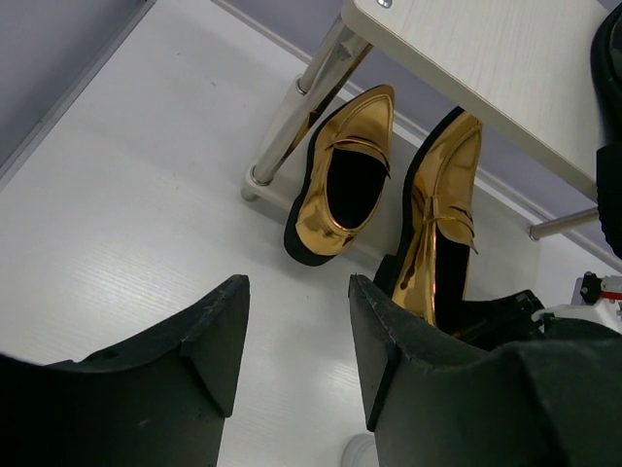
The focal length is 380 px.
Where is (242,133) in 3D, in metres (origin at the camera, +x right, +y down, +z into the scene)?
(-0.105, -0.155, 0.560)

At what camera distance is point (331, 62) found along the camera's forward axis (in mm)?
286

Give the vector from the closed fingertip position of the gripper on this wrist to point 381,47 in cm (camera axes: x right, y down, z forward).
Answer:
(4.9, -13.9, 9.3)

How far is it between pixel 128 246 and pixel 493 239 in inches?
21.35

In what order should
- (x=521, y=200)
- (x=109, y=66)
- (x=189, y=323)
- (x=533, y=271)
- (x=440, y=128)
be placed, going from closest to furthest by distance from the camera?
(x=189, y=323), (x=440, y=128), (x=109, y=66), (x=533, y=271), (x=521, y=200)

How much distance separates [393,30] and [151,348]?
23.1cm

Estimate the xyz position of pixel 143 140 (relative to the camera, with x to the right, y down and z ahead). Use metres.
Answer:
(-0.226, -0.130, 0.502)

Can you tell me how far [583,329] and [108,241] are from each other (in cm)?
48.3

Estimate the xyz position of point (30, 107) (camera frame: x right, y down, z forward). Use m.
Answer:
(-0.339, -0.157, 0.450)

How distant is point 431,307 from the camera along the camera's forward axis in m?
0.42

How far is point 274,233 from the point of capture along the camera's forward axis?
21.32 inches

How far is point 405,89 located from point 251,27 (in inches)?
10.72

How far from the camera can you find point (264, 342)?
19.63 inches

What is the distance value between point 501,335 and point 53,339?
1.536ft

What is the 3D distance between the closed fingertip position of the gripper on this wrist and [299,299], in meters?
0.39

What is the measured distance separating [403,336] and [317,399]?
18.32 inches

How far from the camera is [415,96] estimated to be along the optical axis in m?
0.64

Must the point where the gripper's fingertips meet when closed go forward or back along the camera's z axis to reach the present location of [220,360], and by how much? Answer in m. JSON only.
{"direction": "back", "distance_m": 0.046}

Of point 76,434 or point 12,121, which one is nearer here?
point 76,434

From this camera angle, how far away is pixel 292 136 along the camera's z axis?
38.0 cm

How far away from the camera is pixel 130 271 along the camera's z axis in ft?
1.50

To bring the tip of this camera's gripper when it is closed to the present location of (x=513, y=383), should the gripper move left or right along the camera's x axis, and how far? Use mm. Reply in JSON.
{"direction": "right", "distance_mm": 24}

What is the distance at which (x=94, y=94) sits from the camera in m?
0.49

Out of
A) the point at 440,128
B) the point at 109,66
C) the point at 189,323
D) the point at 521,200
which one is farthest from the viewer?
the point at 521,200

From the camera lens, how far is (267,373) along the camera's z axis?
1.611ft

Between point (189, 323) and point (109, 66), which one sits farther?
point (109, 66)

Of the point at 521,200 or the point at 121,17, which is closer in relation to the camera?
the point at 121,17
